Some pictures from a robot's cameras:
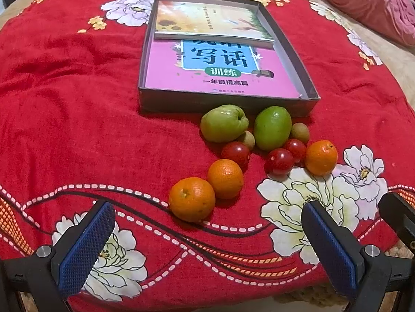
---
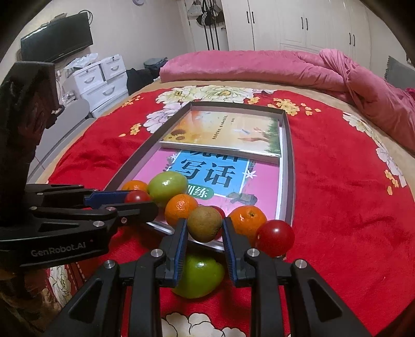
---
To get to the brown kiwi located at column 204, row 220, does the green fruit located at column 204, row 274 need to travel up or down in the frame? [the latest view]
up

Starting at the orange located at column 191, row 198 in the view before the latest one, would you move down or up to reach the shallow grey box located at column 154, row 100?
up

